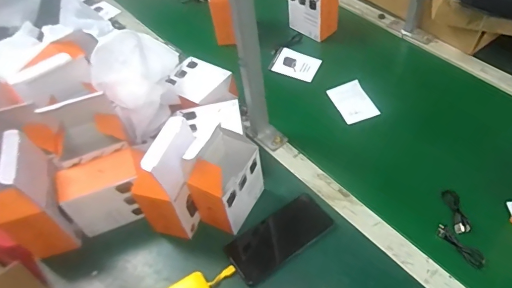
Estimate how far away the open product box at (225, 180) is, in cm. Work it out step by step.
Endpoints: (250, 140), (201, 221)
Actual size ~ 14.0 cm
Size in the image = sqrt((250 - 201)**2 + (221 - 140)**2) = 95 px
Focal length ~ 390 px
Depth = focal length * actual size / size in the image = 390 * 14.0 / 95 = 57.5 cm
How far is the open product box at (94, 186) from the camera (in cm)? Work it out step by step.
Endpoints: (99, 156), (99, 234)
Actual size ~ 11.7 cm
Size in the image = 234 - 156 = 78 px
Depth = focal length * actual size / size in the image = 390 * 11.7 / 78 = 58.5 cm
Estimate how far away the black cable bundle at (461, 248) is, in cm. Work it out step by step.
Endpoints: (437, 228), (484, 265)
Actual size ~ 8.9 cm
Size in the image = sqrt((484 - 437)**2 + (265 - 228)**2) = 60 px
Depth = focal length * actual size / size in the image = 390 * 8.9 / 60 = 57.9 cm
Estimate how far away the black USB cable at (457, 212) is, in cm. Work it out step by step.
Endpoints: (447, 189), (464, 233)
Actual size ~ 7.5 cm
Size in the image = sqrt((464 - 447)**2 + (233 - 189)**2) = 47 px
Depth = focal length * actual size / size in the image = 390 * 7.5 / 47 = 62.2 cm
